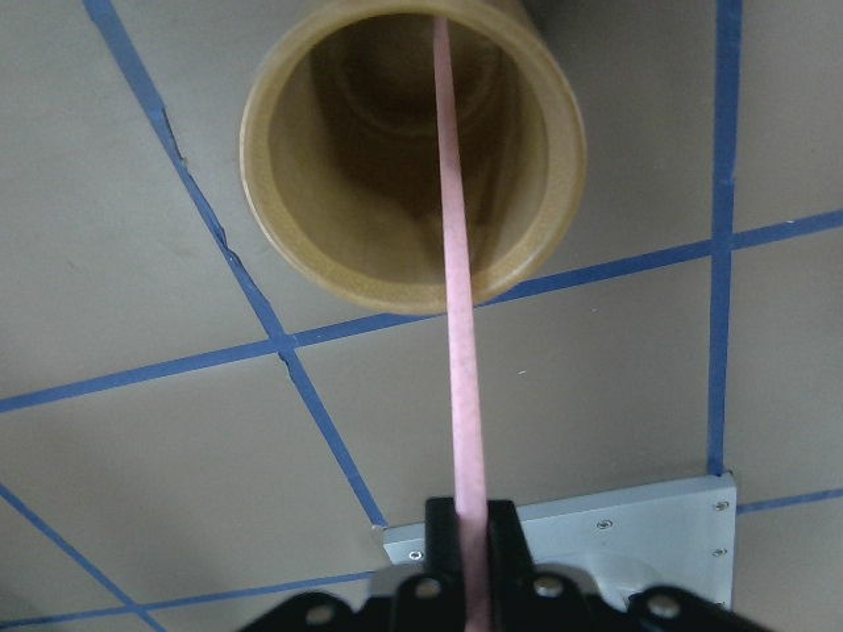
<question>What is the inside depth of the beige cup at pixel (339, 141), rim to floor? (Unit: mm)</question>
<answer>118</answer>
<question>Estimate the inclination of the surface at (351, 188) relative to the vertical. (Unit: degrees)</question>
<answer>1</answer>
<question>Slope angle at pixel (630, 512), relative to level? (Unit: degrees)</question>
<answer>2</answer>
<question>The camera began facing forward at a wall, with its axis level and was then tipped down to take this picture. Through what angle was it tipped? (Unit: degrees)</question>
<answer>52</answer>
